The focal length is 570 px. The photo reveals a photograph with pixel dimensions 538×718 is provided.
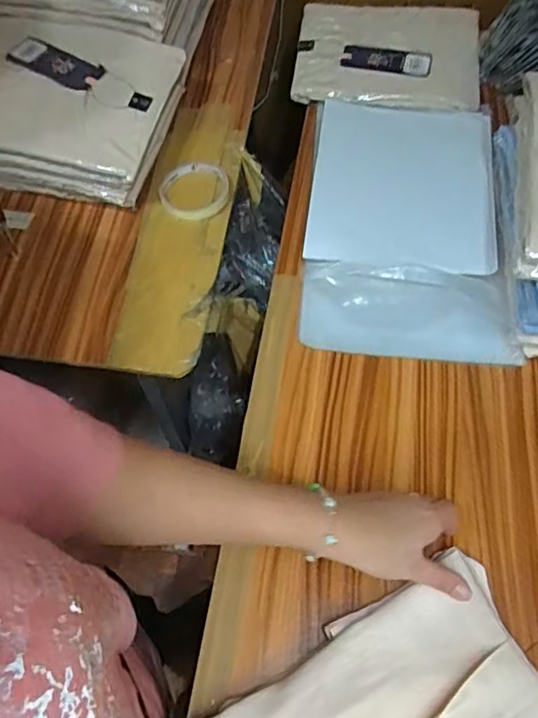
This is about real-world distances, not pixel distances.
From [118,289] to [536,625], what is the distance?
0.516 m

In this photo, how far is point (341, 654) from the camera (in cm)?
42.6

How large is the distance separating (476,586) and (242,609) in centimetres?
19.3

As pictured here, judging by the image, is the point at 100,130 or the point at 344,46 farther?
the point at 344,46

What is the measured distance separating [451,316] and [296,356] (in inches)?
7.06

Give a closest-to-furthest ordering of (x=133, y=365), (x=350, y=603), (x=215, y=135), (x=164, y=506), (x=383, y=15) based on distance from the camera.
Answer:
(x=164, y=506), (x=350, y=603), (x=133, y=365), (x=215, y=135), (x=383, y=15)

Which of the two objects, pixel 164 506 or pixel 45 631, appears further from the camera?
pixel 164 506

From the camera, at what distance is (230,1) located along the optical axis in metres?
0.917

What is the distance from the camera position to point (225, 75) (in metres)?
0.823

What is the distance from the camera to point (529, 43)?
0.706 metres

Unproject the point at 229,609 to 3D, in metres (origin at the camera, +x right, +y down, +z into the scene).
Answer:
(-0.033, 0.211, 0.482)

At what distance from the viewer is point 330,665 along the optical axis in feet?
1.388

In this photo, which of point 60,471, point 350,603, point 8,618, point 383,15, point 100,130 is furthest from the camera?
point 383,15

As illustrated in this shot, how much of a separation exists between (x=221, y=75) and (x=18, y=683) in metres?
0.815

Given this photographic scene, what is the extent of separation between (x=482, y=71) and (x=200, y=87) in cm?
39.3

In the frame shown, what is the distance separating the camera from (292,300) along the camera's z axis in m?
0.621

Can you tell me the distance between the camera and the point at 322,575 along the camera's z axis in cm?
48.8

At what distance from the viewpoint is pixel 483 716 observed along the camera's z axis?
0.410m

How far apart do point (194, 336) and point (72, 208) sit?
246mm

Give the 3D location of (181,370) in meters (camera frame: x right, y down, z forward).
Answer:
(-0.091, 0.012, 0.588)

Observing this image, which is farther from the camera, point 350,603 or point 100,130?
point 100,130

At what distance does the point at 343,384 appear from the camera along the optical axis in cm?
57.8

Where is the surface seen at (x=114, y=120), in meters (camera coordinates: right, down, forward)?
(-0.178, -0.274, 0.652)
